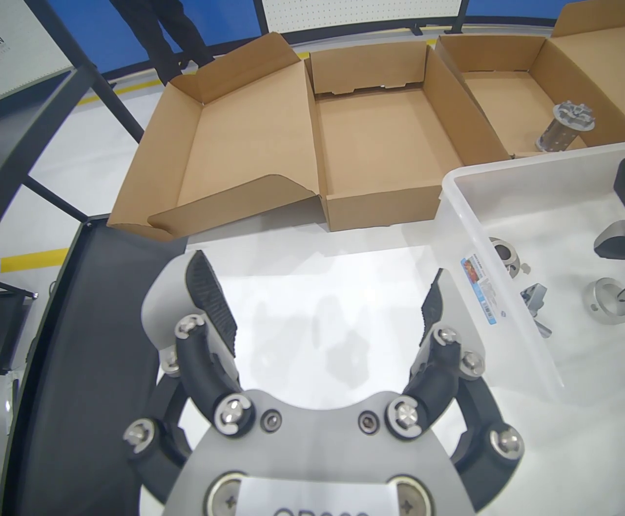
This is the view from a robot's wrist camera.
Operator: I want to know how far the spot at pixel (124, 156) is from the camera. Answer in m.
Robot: Roughly 1.314 m.
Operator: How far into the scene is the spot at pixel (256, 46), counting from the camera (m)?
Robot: The spot at pixel (256, 46) sits about 0.357 m away.
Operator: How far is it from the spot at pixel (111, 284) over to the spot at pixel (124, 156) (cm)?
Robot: It comes to 122.8 cm.
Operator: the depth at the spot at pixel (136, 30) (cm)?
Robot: 98.4 cm from the camera.
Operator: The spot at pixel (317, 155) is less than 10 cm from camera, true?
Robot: no
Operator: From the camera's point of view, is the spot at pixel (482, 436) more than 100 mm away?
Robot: no
